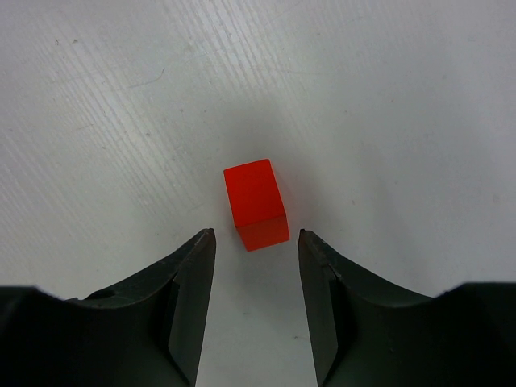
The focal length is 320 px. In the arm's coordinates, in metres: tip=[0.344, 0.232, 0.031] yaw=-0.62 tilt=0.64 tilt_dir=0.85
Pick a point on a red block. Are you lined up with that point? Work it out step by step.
Red block: pixel (255, 202)
Spot straight below the gripper: (254, 232)
Error right in the picture ≈ 0.000 m
Error up in the picture ≈ 0.015 m
Picture right, in the arm's axes = (cos(yaw), sin(yaw)) = (cos(-0.62), sin(-0.62)) = (0.814, -0.581)
Picture up, in the arm's axes = (-sin(yaw), cos(yaw)) = (0.581, 0.814)
Move = error right · picture right + error up · picture up = 0.000 · (0.814, -0.581) + 0.015 · (0.581, 0.814) = (0.009, 0.012) m
Target = tip + move = (0.344, 0.232) + (0.009, 0.012) = (0.353, 0.244) m
Length of the move = √(0.009² + 0.012²) = 0.015 m
Lined up (within 0.02 m)? 0.015 < 0.02, so yes
